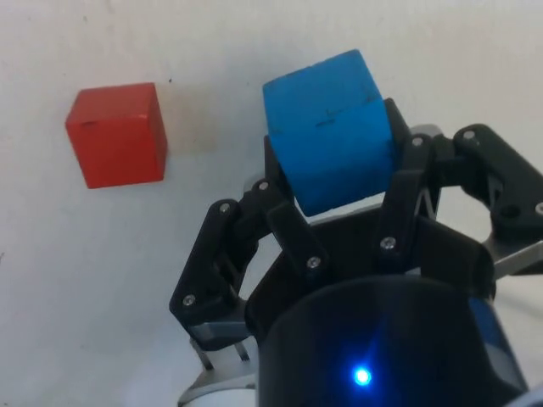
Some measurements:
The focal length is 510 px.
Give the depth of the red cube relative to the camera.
I'd say 315 mm.
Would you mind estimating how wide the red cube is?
64 mm or so.
